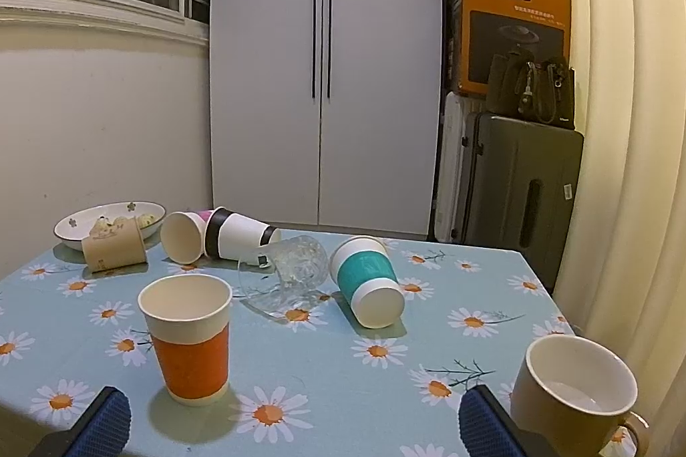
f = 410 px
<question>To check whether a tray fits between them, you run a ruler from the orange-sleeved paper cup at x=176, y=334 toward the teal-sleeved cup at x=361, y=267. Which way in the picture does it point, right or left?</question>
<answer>Right.</answer>
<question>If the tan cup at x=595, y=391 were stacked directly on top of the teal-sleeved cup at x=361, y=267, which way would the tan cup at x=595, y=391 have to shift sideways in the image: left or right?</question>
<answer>Left.</answer>
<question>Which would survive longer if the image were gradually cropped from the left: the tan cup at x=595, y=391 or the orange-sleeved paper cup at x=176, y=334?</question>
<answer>The tan cup.</answer>
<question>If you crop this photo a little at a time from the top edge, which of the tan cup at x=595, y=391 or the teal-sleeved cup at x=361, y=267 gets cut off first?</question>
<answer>The teal-sleeved cup.</answer>
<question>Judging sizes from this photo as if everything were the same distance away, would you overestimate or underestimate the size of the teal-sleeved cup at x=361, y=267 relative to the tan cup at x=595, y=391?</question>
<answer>Underestimate.</answer>
